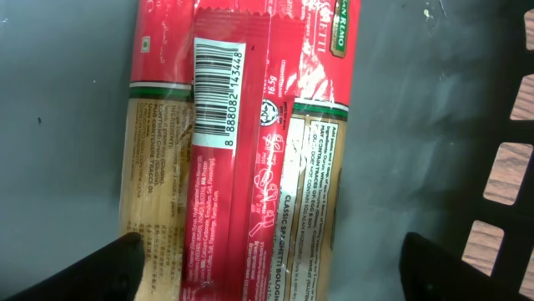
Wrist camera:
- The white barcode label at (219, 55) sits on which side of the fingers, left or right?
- Confirmed: left.
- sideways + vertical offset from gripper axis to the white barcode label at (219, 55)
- It's 1.4 centimeters to the left and 6.2 centimeters up.
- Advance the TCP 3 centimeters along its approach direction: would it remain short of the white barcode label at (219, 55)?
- no
